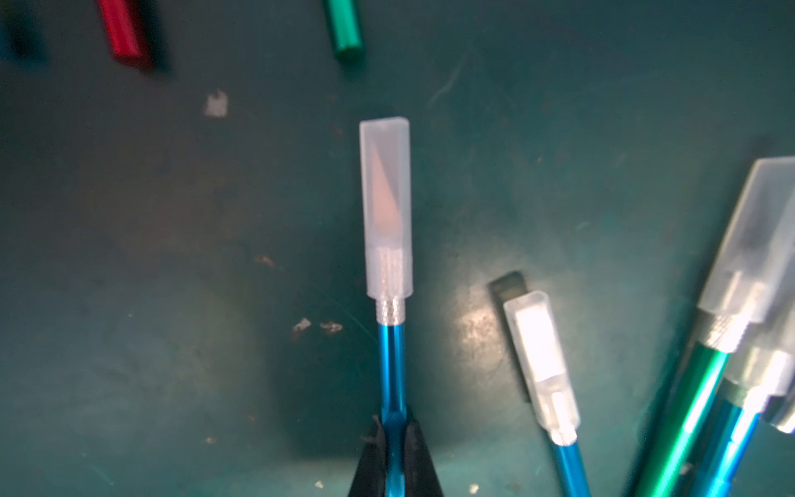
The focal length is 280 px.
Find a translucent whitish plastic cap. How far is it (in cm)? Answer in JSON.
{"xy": [528, 309], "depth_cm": 7.9}
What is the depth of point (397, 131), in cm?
7.0
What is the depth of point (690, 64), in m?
0.068
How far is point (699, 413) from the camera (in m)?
0.087
